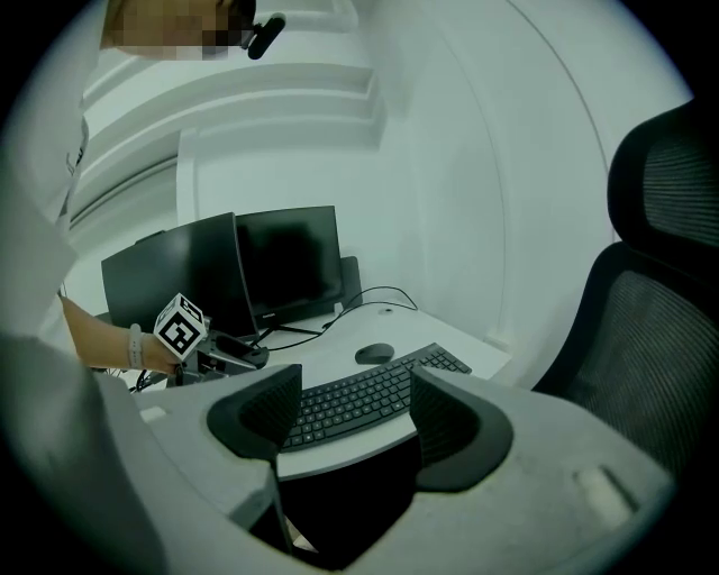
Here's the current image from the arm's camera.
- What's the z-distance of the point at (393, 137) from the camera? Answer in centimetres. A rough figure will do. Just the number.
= 67
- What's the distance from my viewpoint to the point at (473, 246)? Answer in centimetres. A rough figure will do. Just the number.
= 52
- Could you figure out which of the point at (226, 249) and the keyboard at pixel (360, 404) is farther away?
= point at (226, 249)
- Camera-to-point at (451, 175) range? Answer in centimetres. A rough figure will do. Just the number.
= 52
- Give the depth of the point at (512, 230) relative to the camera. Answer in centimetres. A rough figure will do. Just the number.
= 37
